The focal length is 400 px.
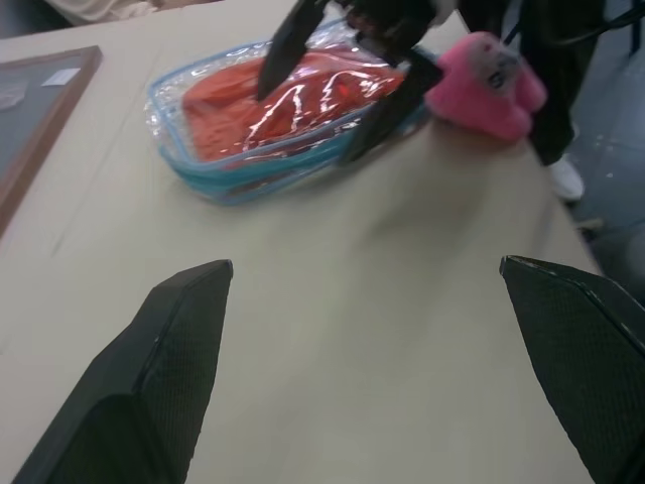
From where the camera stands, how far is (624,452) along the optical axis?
0.201 feet

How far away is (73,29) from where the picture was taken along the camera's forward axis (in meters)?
0.715

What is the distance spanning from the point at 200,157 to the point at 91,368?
0.269m

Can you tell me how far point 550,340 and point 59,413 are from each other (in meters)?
0.087

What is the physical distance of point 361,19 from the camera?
0.224m

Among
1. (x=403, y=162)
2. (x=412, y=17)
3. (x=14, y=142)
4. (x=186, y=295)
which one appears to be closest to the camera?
(x=186, y=295)

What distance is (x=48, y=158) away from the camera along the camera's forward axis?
424 mm

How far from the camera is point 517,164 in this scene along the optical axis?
296mm

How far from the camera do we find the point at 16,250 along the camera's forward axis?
1.126ft

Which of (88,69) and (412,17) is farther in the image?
(88,69)

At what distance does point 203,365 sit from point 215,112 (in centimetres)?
30.5

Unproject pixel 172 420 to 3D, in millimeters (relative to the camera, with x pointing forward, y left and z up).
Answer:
(64, 24, -29)

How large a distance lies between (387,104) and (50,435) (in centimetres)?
21.9

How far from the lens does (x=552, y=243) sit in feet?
0.825

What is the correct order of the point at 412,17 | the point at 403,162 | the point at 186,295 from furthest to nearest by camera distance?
the point at 403,162 → the point at 412,17 → the point at 186,295

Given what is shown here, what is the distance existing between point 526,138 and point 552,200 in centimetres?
6.5

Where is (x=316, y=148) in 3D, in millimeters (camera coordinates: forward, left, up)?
(296, 4, 70)

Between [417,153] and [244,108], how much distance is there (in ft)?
0.492

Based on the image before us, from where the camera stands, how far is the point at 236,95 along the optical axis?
0.347 meters

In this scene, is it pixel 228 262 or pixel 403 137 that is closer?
pixel 228 262

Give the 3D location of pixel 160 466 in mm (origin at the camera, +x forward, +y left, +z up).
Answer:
(61, 25, -35)

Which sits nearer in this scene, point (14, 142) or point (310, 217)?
point (310, 217)

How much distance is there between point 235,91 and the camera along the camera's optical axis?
0.349 metres
